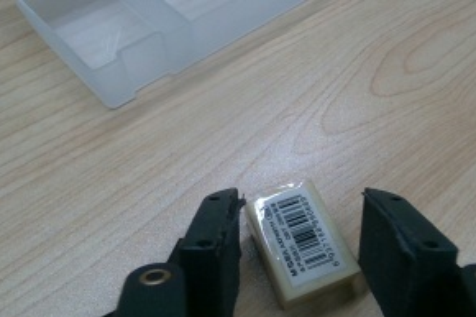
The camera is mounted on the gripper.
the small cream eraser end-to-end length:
3 cm
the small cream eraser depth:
10 cm
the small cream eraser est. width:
2 cm
